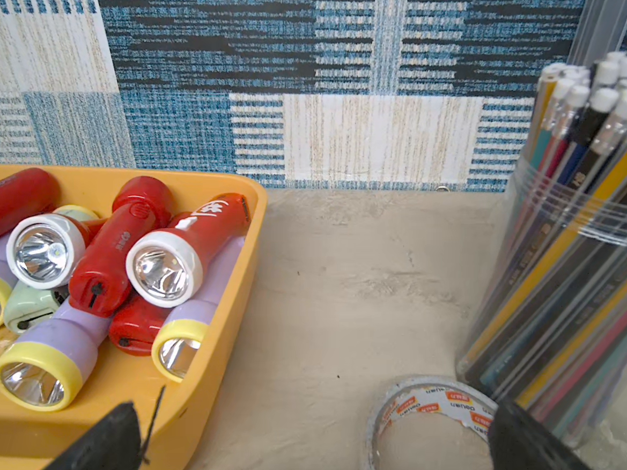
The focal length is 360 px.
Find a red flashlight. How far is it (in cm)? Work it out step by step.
Position in the image: (142, 206)
Edges: (86, 311), (157, 179)
Size in the image = √((157 − 86)² + (311 − 179)²) = 150 px
Actual size ≈ 12.0 cm
Depth = focal length × actual size ÷ size in the image = 360 × 12.0 ÷ 150 = 28.8 cm
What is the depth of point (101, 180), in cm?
34.9
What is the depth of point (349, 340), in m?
0.275
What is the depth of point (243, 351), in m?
0.267
